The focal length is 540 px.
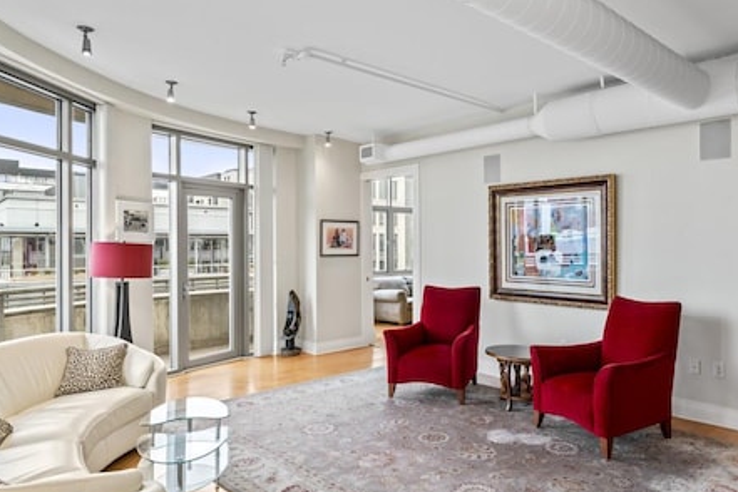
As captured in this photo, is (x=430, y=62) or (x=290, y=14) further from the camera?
(x=430, y=62)

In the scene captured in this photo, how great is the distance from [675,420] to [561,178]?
229 centimetres

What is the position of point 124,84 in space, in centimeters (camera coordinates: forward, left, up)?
(510, 214, 143)

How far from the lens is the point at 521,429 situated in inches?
158

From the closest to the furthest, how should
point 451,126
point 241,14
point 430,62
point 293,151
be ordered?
point 241,14 → point 430,62 → point 451,126 → point 293,151

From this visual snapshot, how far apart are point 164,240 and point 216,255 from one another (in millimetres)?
652

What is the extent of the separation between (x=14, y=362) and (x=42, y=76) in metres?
2.23

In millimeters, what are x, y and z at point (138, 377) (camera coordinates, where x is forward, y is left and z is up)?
(4080, 1646, -951)

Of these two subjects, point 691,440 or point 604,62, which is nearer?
point 604,62

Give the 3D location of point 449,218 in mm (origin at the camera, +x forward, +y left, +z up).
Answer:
(6051, -914, 306)

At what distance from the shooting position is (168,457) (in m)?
2.91

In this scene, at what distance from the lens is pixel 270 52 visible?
406cm

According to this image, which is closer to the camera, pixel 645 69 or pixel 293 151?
pixel 645 69

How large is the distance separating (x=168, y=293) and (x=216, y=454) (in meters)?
3.34

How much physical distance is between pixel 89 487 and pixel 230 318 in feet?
16.5

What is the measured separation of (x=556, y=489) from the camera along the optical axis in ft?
9.83

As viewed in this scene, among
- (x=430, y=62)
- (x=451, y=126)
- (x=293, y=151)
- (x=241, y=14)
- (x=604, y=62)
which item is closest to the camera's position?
(x=604, y=62)

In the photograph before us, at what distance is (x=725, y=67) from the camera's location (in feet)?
11.7

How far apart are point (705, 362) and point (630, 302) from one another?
2.49 feet

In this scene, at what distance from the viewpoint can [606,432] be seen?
3.32m

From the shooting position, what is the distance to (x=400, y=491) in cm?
308

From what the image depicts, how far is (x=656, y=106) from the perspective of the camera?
12.8 ft

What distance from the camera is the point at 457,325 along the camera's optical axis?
5.21 meters
